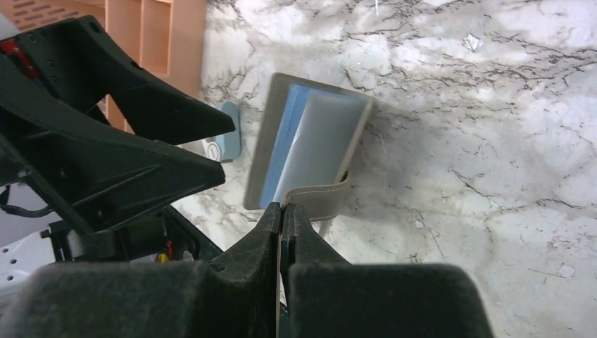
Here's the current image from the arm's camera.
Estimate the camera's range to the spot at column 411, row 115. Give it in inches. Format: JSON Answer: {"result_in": 8.4}
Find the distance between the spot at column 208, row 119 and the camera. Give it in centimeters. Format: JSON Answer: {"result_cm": 23.3}
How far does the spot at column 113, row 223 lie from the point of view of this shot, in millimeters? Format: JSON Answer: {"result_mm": 176}
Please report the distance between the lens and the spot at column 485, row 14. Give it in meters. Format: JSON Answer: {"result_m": 0.179}
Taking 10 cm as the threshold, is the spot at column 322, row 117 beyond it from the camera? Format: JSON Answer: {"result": true}
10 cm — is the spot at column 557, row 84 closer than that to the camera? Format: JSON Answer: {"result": false}
